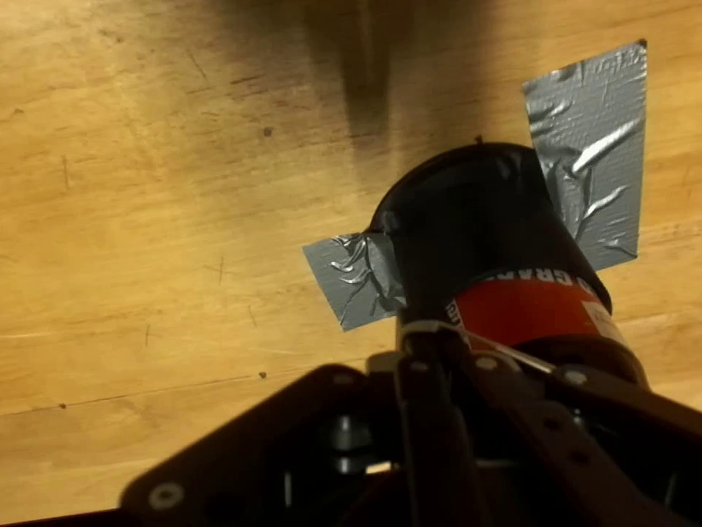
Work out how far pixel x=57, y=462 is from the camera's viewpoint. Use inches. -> Approximately 15.6 inches.
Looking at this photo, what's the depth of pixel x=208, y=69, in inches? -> Approximately 8.0 inches.
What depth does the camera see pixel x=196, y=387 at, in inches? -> Approximately 13.6 inches.
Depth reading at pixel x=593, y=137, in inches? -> Approximately 9.6 inches.
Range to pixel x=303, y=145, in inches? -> Approximately 9.1 inches.
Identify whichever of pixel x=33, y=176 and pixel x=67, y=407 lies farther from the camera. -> Pixel x=67, y=407.
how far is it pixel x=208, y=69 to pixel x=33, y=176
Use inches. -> Approximately 3.7 inches.
